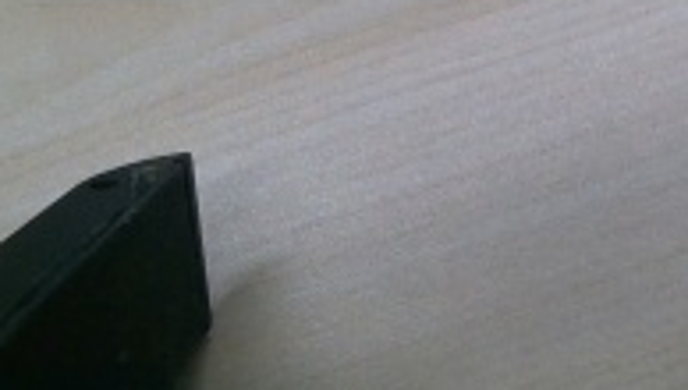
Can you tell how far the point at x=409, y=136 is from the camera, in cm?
10.9 centimetres

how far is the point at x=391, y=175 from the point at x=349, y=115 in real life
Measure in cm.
1.2 centimetres

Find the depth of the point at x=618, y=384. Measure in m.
0.089 metres

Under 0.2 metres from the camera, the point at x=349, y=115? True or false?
True

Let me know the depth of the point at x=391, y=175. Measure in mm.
106 millimetres

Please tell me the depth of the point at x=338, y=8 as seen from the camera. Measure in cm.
12.0 centimetres

